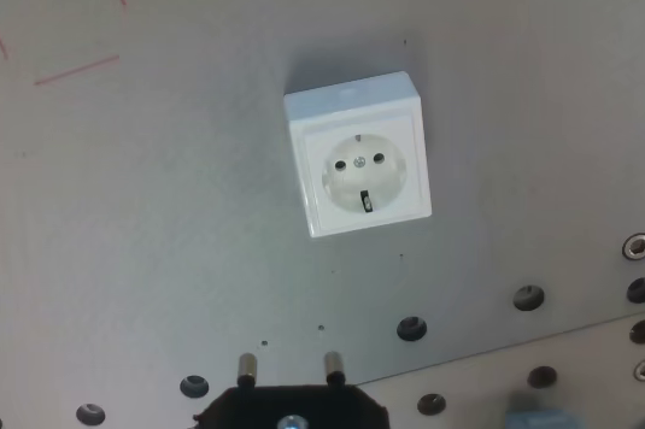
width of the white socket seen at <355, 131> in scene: 6.0 centimeters
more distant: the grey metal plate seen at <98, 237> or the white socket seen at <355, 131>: The grey metal plate
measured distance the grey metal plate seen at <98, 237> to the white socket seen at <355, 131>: 16.4 centimeters
